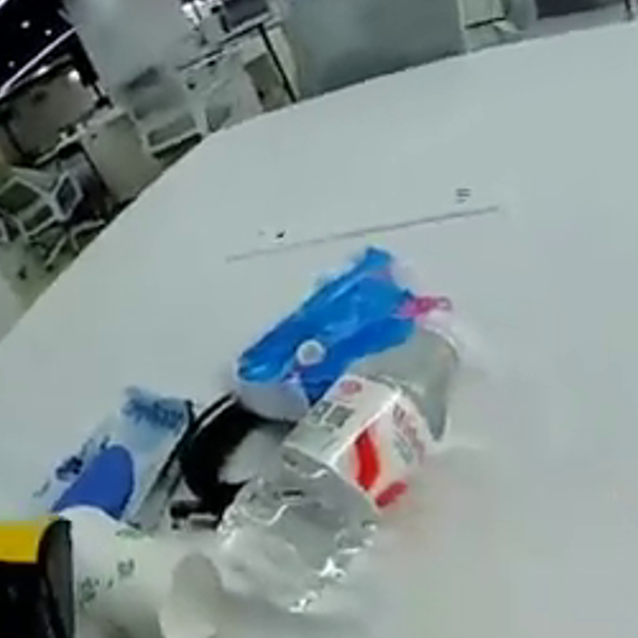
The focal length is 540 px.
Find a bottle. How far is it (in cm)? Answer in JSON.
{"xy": [299, 524], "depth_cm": 23.1}
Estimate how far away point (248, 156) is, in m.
0.916
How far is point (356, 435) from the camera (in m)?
0.242
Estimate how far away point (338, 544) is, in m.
0.238
